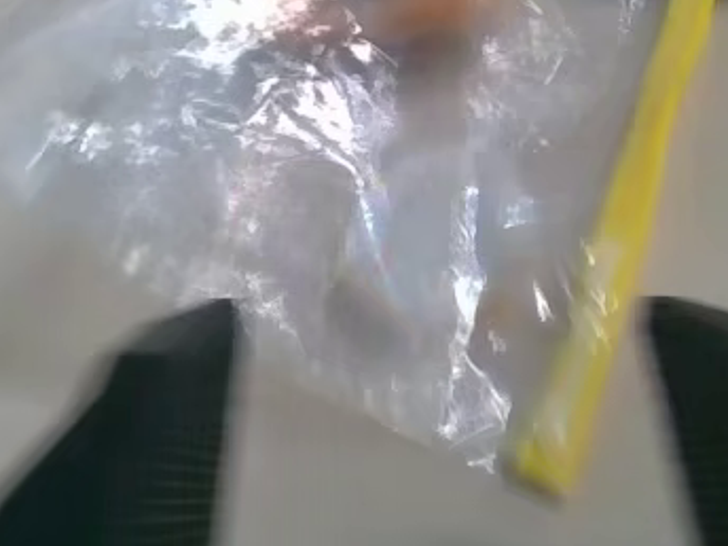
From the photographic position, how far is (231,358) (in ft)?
0.321

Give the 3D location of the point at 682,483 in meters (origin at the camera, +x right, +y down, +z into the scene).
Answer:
(0.034, 0.023, 0.090)

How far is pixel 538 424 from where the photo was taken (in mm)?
130

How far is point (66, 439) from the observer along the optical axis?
72 millimetres

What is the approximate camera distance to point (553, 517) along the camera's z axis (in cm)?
12.0

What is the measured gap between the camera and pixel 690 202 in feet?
0.524

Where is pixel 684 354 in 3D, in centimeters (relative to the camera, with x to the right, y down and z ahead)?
(3.6, 0.9, 9.4)

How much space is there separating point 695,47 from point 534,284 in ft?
0.258

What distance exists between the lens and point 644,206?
160 millimetres

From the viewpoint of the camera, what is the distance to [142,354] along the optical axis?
0.081m

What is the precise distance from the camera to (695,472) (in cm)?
8.9

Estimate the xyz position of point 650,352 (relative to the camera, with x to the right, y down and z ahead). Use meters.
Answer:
(0.035, 0.010, 0.103)

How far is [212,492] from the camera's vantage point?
3.49 inches
